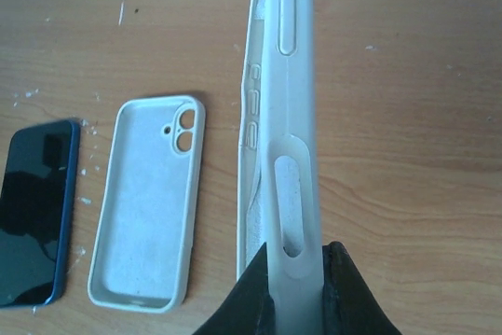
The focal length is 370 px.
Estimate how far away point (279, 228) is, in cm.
6.9
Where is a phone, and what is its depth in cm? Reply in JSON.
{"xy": [40, 175], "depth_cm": 30.2}
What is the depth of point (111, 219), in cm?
27.2
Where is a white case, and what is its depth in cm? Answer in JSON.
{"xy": [145, 230], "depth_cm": 26.3}
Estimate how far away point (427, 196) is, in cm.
21.7
